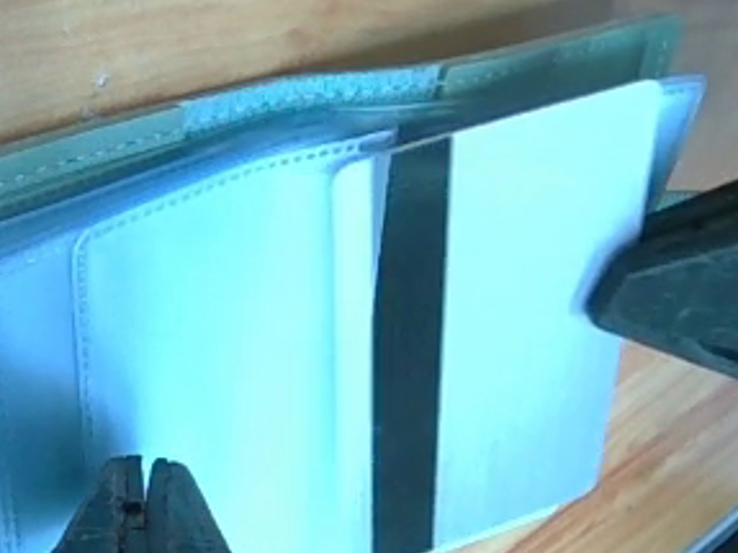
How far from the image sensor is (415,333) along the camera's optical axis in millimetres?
177

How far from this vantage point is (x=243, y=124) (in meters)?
0.152

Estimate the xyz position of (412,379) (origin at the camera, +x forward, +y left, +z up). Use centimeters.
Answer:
(18.1, -0.6, -1.7)

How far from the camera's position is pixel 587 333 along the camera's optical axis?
0.199 m

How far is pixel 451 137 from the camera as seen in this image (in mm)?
164

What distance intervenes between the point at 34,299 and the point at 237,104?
0.041 metres

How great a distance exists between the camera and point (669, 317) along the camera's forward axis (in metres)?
0.192

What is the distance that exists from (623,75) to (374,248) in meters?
0.071

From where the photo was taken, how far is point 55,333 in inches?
5.12

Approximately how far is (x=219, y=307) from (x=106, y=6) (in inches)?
1.66

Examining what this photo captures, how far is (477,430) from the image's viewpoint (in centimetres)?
19.5

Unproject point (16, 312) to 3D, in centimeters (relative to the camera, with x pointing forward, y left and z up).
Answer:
(12.5, 4.1, -0.4)

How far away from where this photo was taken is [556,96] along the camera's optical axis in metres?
0.197

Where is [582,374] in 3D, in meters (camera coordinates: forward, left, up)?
(0.203, -0.036, -0.017)

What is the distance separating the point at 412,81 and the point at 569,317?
4.9 centimetres

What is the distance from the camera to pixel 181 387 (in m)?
0.148

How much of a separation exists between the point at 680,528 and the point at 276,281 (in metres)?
0.263
